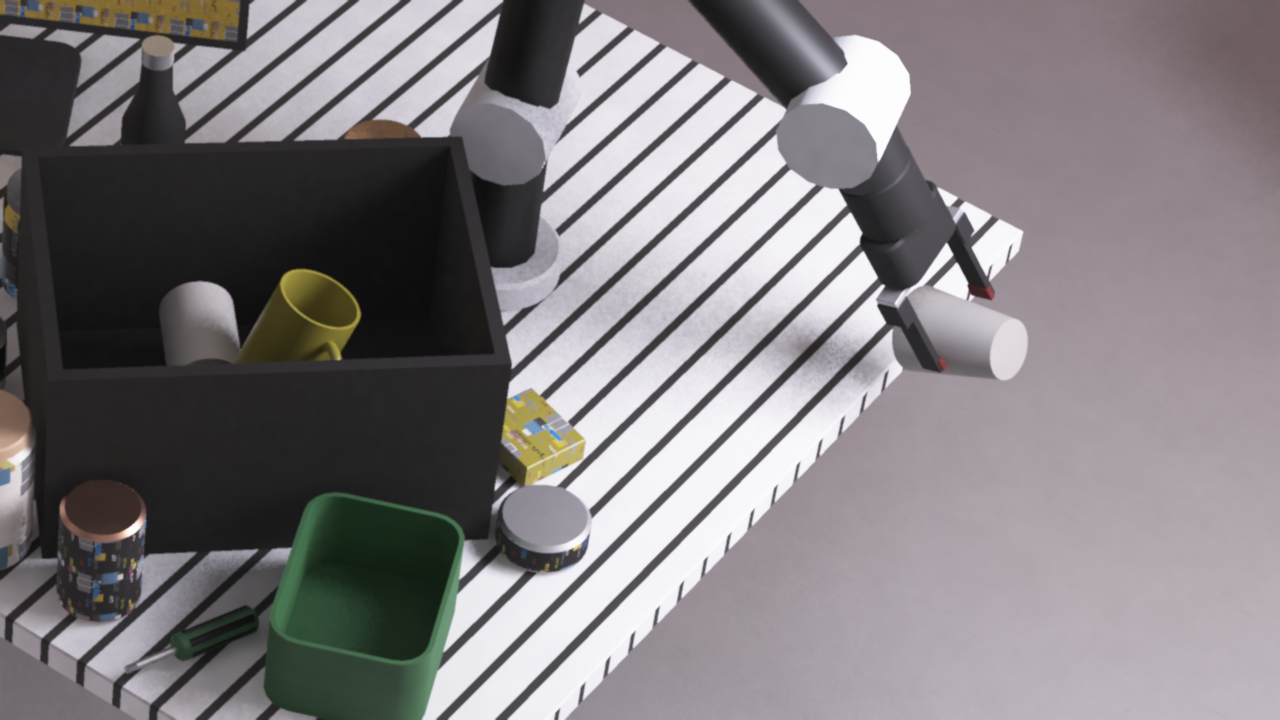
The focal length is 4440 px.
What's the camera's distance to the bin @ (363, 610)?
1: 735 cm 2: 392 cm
2: 392 cm
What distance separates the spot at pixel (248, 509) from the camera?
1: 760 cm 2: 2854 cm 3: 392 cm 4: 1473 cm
3: 392 cm
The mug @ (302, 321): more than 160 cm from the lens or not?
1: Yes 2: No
1: Yes
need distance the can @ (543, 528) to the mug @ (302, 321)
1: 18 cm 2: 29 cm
2: 29 cm
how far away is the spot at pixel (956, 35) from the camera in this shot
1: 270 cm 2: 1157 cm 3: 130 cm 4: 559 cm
4: 559 cm
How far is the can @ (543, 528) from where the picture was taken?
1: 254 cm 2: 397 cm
2: 397 cm
